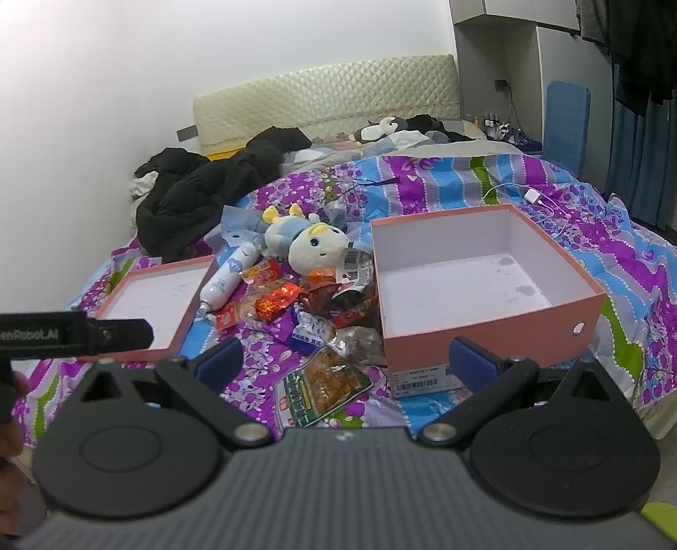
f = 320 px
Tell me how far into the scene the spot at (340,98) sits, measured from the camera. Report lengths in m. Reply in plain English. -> In this image, the depth of the spot at (340,98) is roughly 1.903 m.
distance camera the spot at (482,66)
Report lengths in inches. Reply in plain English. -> From the viewpoint of this photo, the spot at (482,66) is 69.4 in away.
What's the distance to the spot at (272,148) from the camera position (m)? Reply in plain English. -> The camera sees the spot at (272,148) at a depth of 1.150 m.
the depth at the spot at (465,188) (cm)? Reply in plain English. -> From the lens, the spot at (465,188) is about 88.2 cm away.
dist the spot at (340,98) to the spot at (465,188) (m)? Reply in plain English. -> The actual distance between the spot at (340,98) and the spot at (465,188) is close to 1.418 m.
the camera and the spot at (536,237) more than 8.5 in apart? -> yes
